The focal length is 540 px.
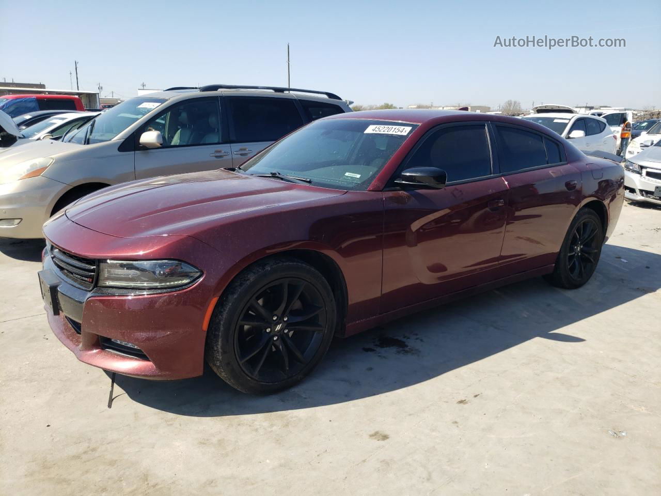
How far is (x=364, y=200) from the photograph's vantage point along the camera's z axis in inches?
129

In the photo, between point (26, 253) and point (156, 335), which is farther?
point (26, 253)

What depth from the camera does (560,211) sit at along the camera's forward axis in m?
4.54

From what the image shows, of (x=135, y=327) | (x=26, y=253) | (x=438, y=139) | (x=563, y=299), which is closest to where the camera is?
(x=135, y=327)

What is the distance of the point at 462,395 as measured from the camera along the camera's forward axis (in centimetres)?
312

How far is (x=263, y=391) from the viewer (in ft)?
9.82

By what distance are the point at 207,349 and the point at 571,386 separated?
2179 millimetres

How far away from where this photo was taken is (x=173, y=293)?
2.58 m

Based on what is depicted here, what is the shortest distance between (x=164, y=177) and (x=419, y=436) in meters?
2.53

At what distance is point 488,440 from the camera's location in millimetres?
2699

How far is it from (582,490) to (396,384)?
1.14 metres

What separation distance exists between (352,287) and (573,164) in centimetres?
274

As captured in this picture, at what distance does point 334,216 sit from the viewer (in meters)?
3.12

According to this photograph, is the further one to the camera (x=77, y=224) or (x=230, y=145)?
(x=230, y=145)

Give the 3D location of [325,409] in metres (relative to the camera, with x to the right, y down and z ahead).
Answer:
(-0.03, 0.88, 2.93)

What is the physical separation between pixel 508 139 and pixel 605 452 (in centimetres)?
253

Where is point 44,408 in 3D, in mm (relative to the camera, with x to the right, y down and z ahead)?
(-1528, 857, 2881)

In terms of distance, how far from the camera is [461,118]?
406 cm

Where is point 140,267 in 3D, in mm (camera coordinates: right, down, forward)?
(-916, 96, 2594)

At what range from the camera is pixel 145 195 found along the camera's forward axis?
330cm

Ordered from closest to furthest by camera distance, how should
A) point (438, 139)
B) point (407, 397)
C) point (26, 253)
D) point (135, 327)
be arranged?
point (135, 327)
point (407, 397)
point (438, 139)
point (26, 253)

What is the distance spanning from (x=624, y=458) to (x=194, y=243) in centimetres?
233

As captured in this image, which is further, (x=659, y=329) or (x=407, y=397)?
(x=659, y=329)
